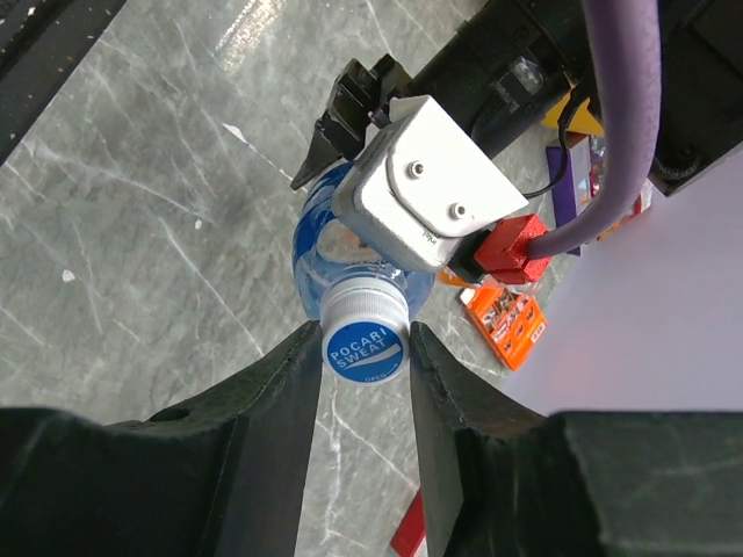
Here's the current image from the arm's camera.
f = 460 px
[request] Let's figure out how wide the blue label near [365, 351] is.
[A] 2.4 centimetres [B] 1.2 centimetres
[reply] [A] 2.4 centimetres
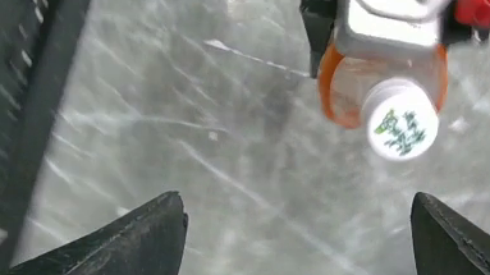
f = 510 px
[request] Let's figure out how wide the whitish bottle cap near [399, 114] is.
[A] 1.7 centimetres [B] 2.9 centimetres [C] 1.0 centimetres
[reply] [B] 2.9 centimetres
